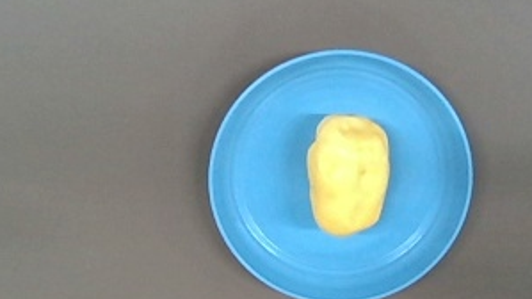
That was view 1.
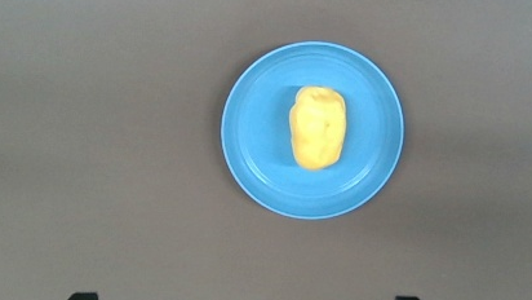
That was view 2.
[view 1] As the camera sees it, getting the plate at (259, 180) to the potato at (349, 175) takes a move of 7 cm right, 0 cm up and 5 cm back.
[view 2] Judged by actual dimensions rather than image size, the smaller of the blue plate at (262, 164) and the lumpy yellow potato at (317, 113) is the lumpy yellow potato.
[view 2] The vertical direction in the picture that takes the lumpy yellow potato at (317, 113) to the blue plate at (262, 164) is down.
